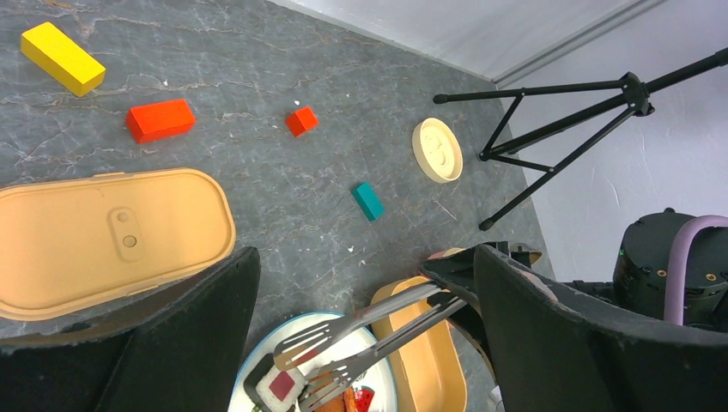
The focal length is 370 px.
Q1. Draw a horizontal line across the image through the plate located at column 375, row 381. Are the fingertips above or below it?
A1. above

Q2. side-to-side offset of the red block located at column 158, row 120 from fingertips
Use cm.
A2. left 18.9 cm

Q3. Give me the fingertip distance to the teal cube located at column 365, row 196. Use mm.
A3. 356 mm

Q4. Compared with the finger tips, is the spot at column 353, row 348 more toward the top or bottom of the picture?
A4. bottom

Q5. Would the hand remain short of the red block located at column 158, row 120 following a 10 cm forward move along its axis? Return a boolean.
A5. true

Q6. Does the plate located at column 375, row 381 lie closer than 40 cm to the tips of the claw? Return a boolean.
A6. true

